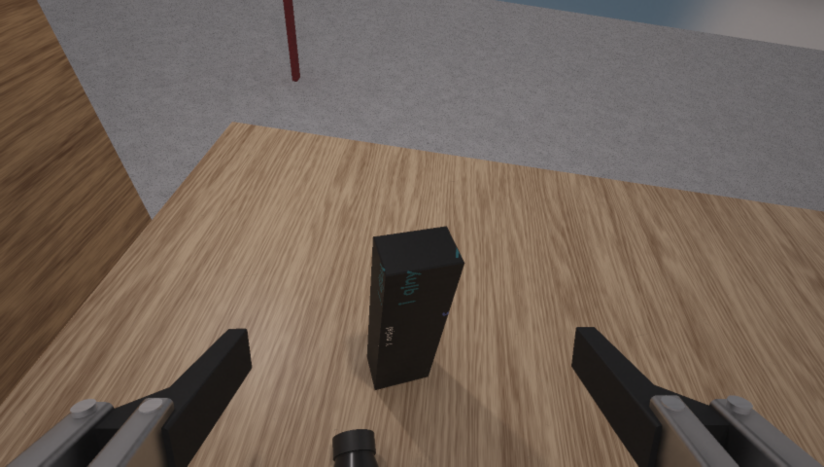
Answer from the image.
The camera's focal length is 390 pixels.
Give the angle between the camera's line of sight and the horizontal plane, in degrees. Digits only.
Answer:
46
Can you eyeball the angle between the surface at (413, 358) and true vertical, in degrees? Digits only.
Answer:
0
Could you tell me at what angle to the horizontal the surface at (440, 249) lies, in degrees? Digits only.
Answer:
0
